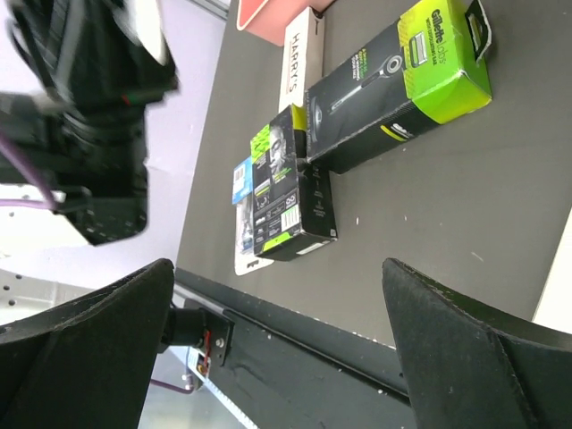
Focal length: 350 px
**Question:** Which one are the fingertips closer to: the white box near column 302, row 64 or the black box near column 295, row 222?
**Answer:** the black box

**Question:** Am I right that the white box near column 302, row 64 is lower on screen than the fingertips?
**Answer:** no

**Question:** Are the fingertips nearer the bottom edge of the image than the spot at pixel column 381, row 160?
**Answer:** yes

